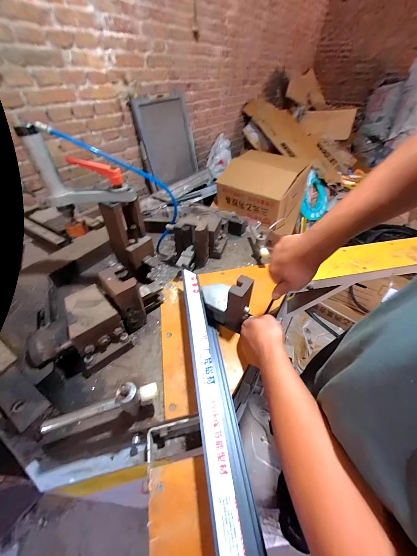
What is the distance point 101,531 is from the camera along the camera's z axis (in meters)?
0.90

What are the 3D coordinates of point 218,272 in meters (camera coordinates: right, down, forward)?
(0.030, -0.017, 0.639)

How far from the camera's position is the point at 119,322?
434 millimetres

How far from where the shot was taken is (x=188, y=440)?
38.5cm

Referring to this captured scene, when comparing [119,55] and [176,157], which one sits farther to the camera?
[176,157]

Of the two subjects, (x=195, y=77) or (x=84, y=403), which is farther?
(x=195, y=77)

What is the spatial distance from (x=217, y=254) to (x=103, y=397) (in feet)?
1.46

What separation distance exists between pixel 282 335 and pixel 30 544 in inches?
49.86

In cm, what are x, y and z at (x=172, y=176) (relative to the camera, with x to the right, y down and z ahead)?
(-30.2, -86.2, 190.5)

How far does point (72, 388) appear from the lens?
0.41 meters

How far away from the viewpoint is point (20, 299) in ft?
1.61

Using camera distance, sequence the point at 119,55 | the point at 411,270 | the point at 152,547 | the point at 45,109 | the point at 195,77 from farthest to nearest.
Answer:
the point at 195,77
the point at 119,55
the point at 45,109
the point at 411,270
the point at 152,547

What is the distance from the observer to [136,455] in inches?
14.59

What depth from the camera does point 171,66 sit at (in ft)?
5.49

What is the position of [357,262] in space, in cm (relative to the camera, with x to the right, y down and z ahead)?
(44.5, -4.5, 66.8)

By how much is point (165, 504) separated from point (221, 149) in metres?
2.69

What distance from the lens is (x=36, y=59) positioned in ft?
3.48

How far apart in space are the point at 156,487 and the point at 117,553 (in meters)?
0.98

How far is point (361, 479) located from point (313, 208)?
237.6 cm

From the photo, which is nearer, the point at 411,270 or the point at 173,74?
the point at 411,270

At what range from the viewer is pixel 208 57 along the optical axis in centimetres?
199.1

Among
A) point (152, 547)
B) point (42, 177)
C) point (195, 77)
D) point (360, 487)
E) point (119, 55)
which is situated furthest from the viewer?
point (195, 77)

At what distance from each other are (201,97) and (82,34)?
1.19 meters
